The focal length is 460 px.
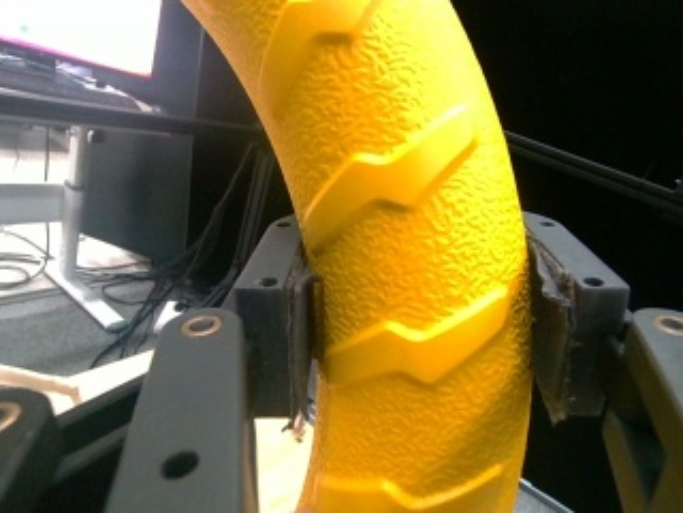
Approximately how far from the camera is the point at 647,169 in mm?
913

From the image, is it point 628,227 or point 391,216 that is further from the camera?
point 628,227

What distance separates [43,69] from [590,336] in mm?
1832

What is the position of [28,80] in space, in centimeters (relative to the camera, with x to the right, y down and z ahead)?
(-92.2, -52.3, 144.1)

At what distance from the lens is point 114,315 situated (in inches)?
66.95

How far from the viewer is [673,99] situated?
0.867 m

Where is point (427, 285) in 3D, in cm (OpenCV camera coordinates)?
(1.5, 0.5, 8.0)

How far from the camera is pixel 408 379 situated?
8.1cm

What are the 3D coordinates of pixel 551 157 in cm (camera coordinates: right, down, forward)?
(47.2, -22.2, 99.6)

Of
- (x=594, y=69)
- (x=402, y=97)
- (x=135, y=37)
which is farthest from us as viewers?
(x=135, y=37)

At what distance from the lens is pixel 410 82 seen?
0.254ft

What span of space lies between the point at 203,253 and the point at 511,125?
1.221 m

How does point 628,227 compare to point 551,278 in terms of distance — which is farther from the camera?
point 628,227

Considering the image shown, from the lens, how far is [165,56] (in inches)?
63.61

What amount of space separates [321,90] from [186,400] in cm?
5.3

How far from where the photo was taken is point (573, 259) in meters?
0.083

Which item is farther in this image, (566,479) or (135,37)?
(135,37)

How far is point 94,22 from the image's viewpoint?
153.1cm

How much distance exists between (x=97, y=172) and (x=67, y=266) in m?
0.398

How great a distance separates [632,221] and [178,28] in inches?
58.42

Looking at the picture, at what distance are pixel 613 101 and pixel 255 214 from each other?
1098 millimetres

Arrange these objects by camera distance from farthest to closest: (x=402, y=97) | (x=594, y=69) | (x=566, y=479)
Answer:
1. (x=566, y=479)
2. (x=594, y=69)
3. (x=402, y=97)

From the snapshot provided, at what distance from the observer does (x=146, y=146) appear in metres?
1.785
